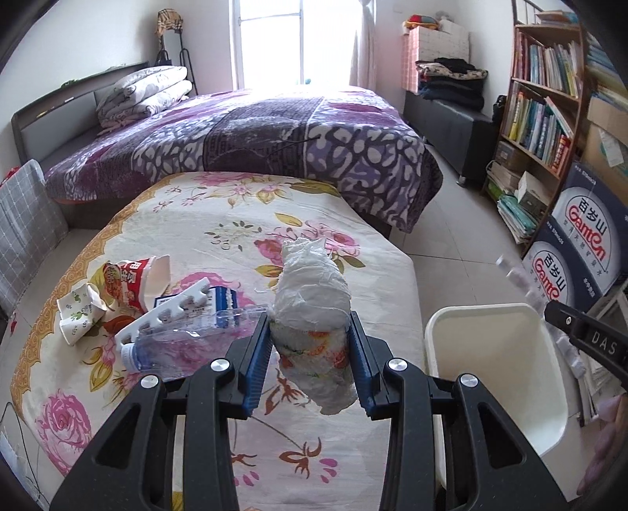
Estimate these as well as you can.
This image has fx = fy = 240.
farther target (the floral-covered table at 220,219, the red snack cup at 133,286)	the floral-covered table
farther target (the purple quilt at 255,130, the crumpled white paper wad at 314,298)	the purple quilt
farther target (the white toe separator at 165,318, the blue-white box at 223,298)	the blue-white box
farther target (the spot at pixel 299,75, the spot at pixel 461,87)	the spot at pixel 299,75
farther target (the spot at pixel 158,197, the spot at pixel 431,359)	the spot at pixel 158,197
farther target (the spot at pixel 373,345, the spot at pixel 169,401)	the spot at pixel 373,345
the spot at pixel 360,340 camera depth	3.7 in
